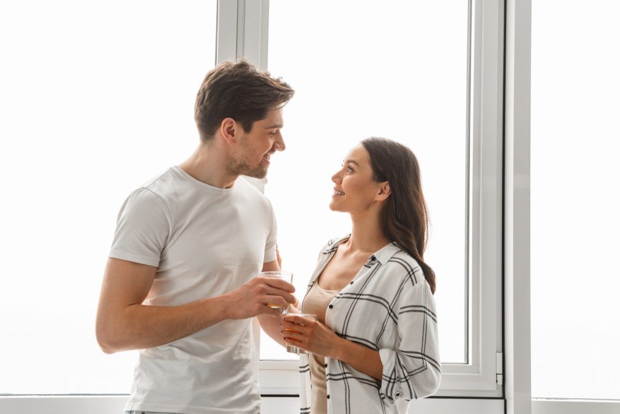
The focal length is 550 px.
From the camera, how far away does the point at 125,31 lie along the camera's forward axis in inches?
81.1

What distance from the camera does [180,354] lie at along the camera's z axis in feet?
5.07

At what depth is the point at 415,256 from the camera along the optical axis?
5.65 ft

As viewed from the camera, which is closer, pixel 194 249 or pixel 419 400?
pixel 194 249

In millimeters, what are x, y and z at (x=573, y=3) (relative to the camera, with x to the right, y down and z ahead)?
(1063, -819, 2211)

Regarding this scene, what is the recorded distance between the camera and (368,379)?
1600 mm

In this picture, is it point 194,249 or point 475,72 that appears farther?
point 475,72

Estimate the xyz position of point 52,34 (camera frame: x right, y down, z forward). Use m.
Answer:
(-0.95, -0.64, 2.02)

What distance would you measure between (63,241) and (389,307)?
1.21m

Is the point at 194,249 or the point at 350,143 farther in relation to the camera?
the point at 350,143

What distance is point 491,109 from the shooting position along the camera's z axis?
2.15 meters

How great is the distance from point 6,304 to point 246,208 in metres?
0.98

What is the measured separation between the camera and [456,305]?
2.17 metres

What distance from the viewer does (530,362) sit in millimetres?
2062

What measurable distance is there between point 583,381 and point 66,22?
242 centimetres

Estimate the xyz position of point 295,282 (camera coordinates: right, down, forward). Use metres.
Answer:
(-0.05, 0.29, 2.09)

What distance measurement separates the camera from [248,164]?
5.47 feet

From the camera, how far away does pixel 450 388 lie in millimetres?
2084

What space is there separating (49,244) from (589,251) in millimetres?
2081

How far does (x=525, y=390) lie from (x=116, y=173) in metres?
1.72

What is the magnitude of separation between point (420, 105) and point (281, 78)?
0.68 m
